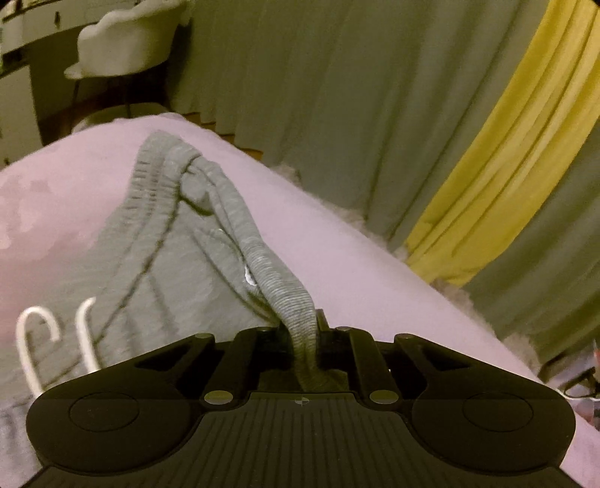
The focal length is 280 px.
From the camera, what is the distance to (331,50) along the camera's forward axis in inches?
30.77

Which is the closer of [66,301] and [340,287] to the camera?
[66,301]

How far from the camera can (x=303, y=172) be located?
46.47 inches

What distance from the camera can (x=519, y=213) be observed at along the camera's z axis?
0.780m

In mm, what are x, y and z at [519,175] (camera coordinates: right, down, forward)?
(724, -242, 705)

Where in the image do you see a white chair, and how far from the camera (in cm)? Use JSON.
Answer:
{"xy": [127, 38], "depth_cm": 66.8}

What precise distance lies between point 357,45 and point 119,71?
2.995 ft

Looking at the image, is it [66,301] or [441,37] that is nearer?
[66,301]

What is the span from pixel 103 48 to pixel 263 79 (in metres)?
0.695

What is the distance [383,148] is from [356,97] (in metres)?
0.211

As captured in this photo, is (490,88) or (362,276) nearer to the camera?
(362,276)

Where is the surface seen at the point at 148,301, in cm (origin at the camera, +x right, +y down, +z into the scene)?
(-11.8, 4.0, 18.9)

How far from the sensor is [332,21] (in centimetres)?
70.5

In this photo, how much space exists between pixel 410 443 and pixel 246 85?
4.144 feet

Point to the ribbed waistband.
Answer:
[270,270]

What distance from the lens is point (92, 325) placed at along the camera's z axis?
0.552 feet

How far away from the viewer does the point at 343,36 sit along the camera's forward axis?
28.55 inches

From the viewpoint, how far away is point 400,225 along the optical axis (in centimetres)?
108.7

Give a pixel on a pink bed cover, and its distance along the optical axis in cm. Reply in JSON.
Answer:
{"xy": [356, 270], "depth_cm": 30.4}

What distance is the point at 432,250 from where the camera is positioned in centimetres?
105.3
